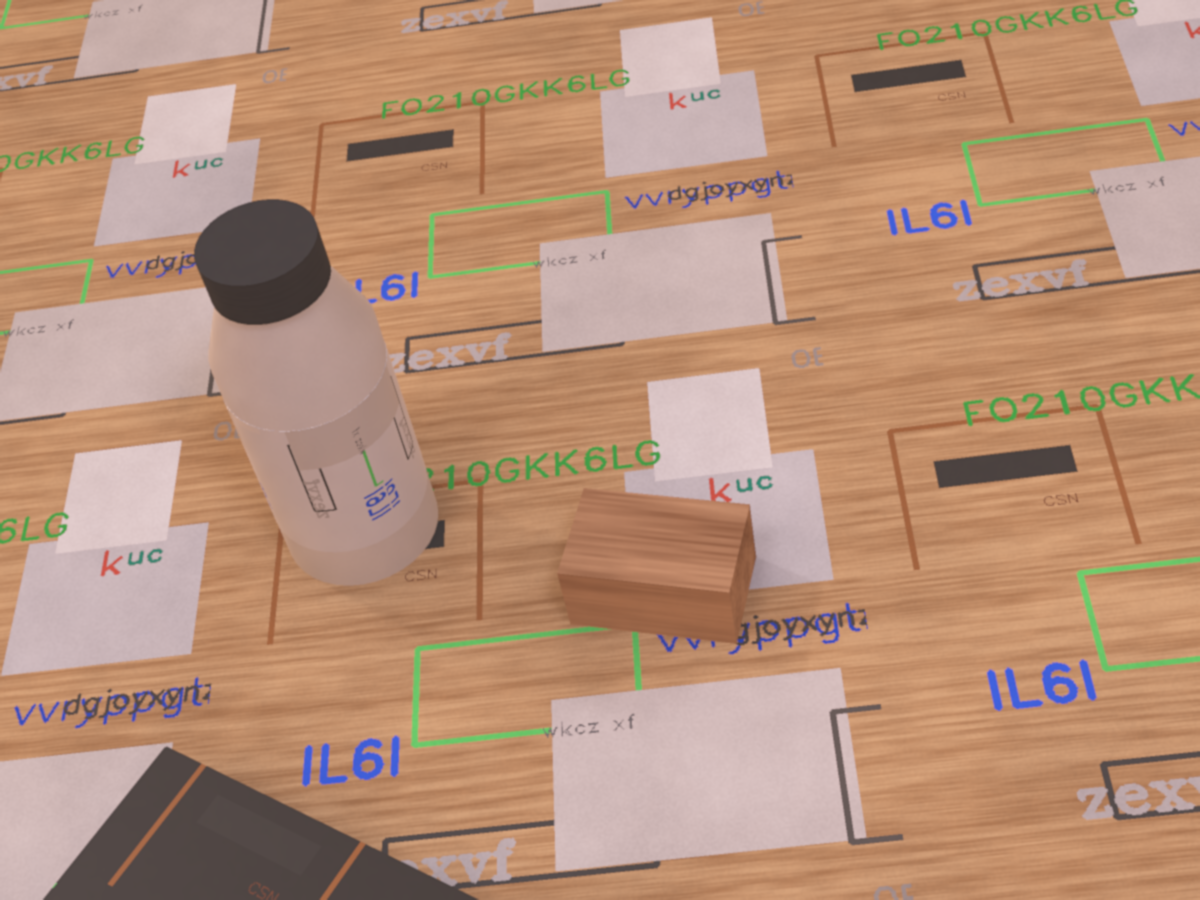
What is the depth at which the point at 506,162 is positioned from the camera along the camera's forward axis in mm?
605

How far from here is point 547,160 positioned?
1.977 feet

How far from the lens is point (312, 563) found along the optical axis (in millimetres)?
492

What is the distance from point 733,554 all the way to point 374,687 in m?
0.100

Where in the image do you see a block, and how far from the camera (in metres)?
(658, 565), 0.457 metres

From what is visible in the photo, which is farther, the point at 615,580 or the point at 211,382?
the point at 211,382

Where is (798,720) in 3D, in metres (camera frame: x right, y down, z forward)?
(0.049, 0.067, 0.448)

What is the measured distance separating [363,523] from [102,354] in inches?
5.57

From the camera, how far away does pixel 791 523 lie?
0.488m

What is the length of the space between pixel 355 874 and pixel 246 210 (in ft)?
0.522

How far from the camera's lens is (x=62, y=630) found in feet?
1.638

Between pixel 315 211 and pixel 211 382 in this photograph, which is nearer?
pixel 211 382

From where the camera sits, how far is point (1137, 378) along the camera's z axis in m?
0.505

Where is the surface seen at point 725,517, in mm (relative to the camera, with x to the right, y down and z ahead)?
(32, 17, 464)

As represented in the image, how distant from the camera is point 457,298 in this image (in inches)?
22.23

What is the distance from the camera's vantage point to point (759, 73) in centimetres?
61.7

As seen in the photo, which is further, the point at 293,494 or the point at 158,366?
the point at 158,366

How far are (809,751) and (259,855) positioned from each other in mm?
133
